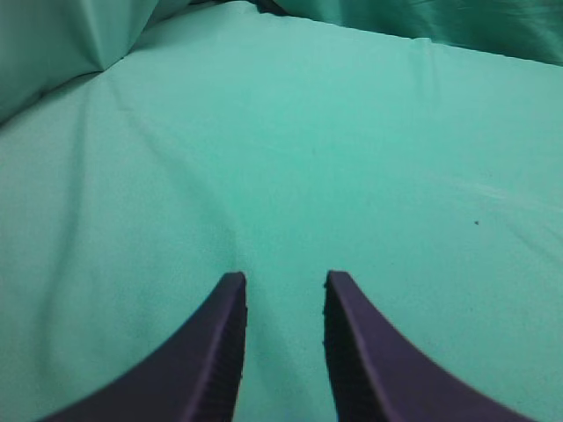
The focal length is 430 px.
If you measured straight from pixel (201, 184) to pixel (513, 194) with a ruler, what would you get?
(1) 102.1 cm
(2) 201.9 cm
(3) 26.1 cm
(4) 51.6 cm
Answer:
(3) 26.1 cm
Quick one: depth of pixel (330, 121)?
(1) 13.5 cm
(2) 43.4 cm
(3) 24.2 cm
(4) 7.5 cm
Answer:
(2) 43.4 cm
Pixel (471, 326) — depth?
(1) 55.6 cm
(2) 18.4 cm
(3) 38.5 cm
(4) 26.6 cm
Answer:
(4) 26.6 cm
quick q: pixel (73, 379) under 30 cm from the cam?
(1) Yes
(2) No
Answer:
(1) Yes
